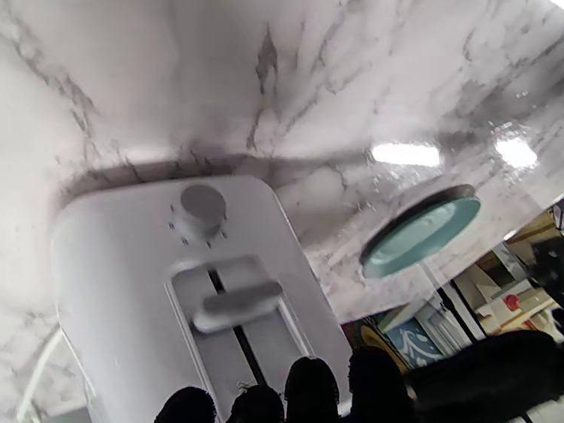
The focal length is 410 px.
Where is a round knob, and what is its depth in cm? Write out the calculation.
Pixel: (200, 198)
Edge pixels: (199, 236), (205, 185)
Size in pixels = sqrt((205 - 199)^2 + (236 - 185)^2) = 51 px
Actual size ≈ 2.8 cm
Depth = focal length * actual size / size in pixels = 410 * 2.8 / 51 = 22.5 cm
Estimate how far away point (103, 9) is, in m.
0.158
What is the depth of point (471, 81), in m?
0.322
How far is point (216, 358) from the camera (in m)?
0.192
